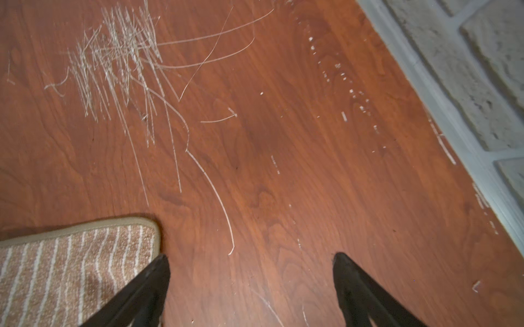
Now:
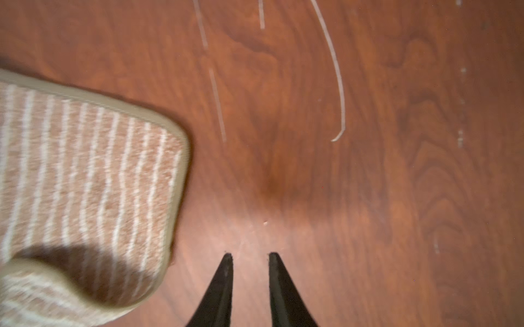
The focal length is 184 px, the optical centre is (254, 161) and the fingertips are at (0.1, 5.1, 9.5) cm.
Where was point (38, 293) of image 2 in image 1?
out of view
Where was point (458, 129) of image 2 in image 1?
[297, 238]
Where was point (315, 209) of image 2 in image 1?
[224, 305]
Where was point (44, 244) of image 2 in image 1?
out of view
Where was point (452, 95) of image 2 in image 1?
[288, 219]
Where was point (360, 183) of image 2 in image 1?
[250, 280]
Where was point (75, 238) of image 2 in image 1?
out of view
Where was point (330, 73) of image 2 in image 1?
[221, 213]
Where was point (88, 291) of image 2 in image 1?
out of view
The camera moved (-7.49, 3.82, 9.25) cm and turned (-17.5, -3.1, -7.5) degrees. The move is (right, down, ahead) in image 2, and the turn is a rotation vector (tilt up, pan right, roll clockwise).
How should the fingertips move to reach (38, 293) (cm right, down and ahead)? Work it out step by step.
Match in image 1: out of view, so can't triangulate
Depth ≈ 14.5 cm
Right of the camera ≈ -17.1 cm
Down from the camera ≈ 9.8 cm
From the fingertips = (right, down, depth) − fingertips = (-17.1, 9.8, 14.5) − (0.1, 5.1, 9.5) = (-17.2, 4.7, 5.0) cm
Between the fingers? no
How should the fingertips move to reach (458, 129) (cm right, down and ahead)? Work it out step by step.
Match in image 1: (297, 238)
Lens distortion: small
Without the rotation = (297, 238) rotated by (17.5, 3.1, 7.5) degrees = (298, 184)
Disparity in x = 298 − 458 = -160 px
Pixels from centre = 298 − 254 = 44 px
Depth = (focal length × move right − pixels from centre × move ahead) ÷ disparity = (184 × (-7.49) − 44 × 9.25) ÷ (-160) = (-1378.16 − 407) ÷ (-160) = -1785.16 ÷ (-160) = 11.2 cm
Right of the camera ≈ 12.5 cm
Down from the camera ≈ -1.8 cm
From the fingertips = (right, down, depth) − fingertips = (12.5, -1.8, 11.2) − (0.1, 5.1, 9.5) = (12.4, -6.9, 1.7) cm
Between the fingers? no
